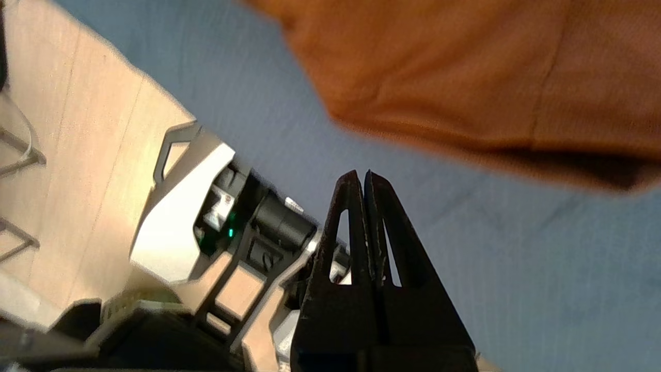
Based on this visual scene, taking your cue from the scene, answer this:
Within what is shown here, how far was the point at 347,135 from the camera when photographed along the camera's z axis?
182mm

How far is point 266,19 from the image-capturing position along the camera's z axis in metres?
0.163

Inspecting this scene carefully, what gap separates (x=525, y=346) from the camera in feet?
0.688

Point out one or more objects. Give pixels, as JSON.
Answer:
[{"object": "rust shorts", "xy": [464, 77]}]

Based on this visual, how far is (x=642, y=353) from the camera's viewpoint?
0.181 m

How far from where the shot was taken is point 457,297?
0.208 metres

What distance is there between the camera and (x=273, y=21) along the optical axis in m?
0.163
